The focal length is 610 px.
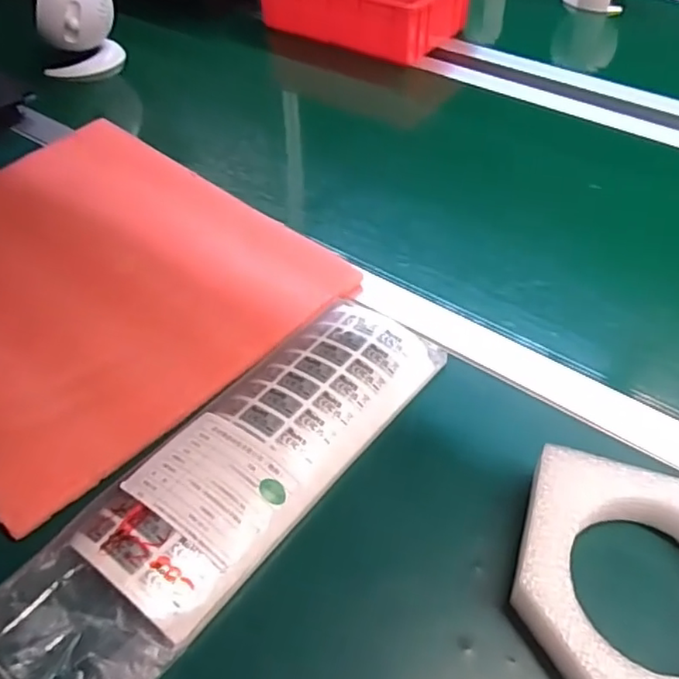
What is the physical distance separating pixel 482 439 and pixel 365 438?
84 millimetres

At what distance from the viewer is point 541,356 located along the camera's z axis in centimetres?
48.7

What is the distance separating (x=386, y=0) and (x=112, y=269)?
563mm

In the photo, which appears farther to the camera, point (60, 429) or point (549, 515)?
point (60, 429)

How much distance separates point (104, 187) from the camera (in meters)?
0.62

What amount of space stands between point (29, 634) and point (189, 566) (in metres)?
0.08

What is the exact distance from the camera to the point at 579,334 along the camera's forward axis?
0.51m

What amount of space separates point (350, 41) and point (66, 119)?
1.370 ft

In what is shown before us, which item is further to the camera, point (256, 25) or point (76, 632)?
point (256, 25)

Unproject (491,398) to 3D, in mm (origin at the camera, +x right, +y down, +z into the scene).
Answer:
(116, 44, 454)

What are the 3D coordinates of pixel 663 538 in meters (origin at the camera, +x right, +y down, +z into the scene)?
(0.204, 0.126, 0.371)

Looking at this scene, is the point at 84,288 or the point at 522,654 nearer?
the point at 522,654

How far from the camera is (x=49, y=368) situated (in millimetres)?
482

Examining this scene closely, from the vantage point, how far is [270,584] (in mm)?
373

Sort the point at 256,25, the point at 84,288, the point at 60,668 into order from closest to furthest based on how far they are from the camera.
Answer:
the point at 60,668
the point at 84,288
the point at 256,25

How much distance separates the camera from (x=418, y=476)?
41.5 centimetres

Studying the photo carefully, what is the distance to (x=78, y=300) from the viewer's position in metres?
0.52

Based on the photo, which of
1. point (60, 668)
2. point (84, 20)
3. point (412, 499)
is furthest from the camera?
point (84, 20)

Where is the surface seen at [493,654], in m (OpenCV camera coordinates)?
(0.088, 0.180, 0.344)

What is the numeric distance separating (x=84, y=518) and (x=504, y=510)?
0.886 feet

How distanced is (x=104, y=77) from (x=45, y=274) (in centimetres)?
51.4

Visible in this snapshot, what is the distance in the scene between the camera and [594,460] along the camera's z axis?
0.38 meters

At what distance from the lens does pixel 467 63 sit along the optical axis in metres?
0.91
